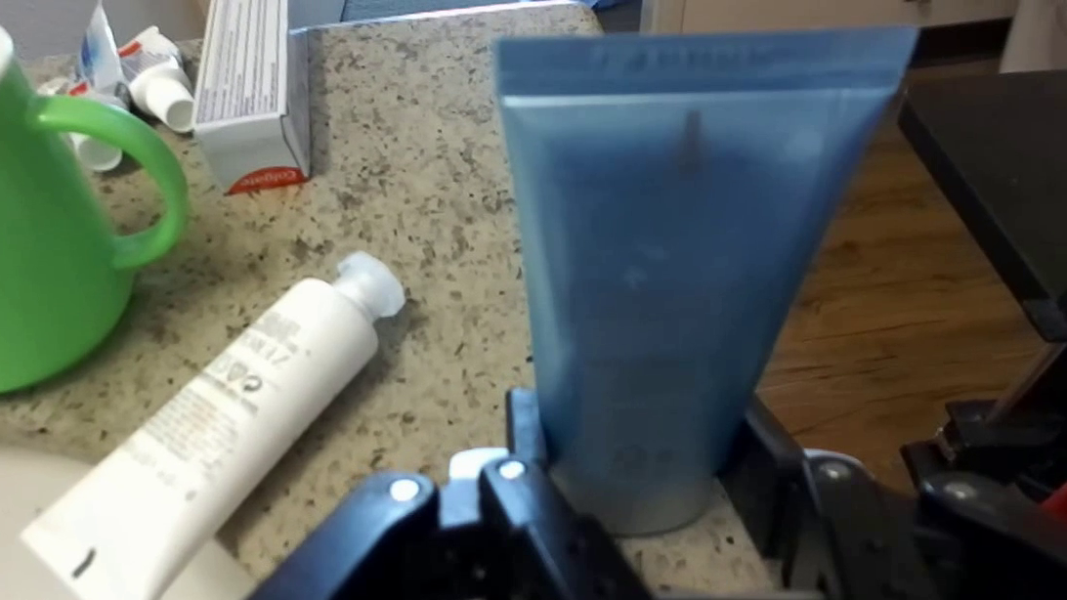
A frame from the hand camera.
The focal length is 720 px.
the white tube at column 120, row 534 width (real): 3 cm
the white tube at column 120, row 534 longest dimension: 11 cm
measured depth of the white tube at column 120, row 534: 17 cm
